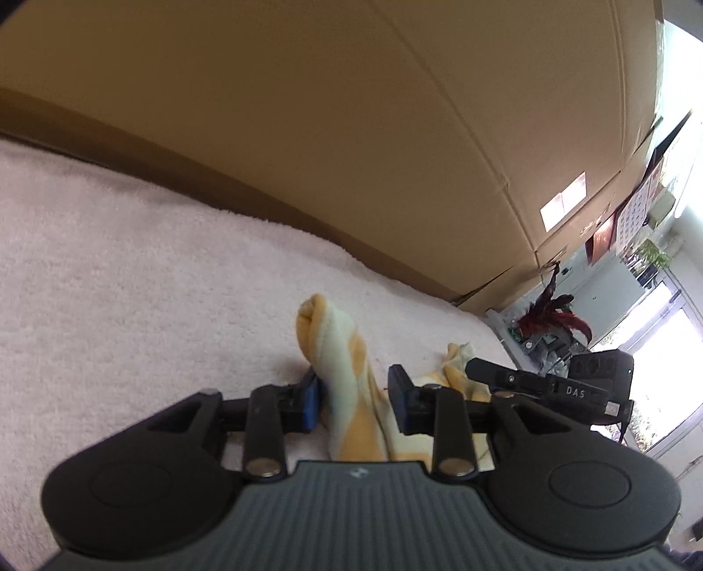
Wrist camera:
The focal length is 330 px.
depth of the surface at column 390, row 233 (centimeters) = 30.0
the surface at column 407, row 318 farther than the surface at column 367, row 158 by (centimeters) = 6.8
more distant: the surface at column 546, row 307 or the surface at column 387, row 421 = surface at column 546, row 307
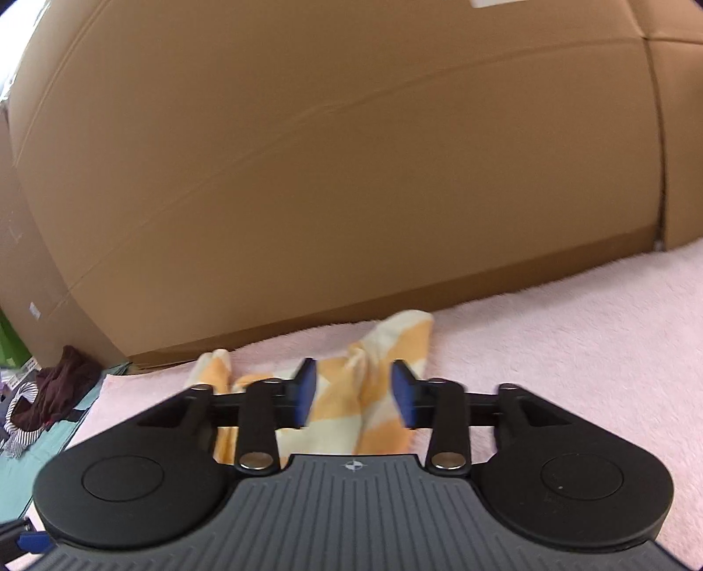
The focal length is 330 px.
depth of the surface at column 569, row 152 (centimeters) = 15.6
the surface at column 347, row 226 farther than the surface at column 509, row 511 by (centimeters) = 18.0
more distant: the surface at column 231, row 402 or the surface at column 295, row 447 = surface at column 295, row 447
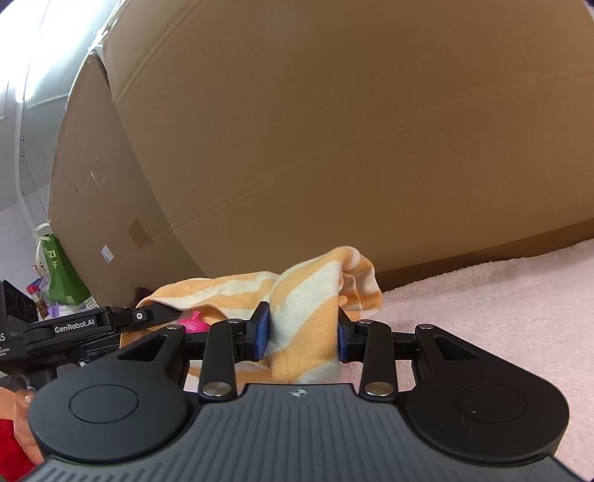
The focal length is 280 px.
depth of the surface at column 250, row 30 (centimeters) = 22.0
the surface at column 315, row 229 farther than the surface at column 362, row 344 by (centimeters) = 23.1
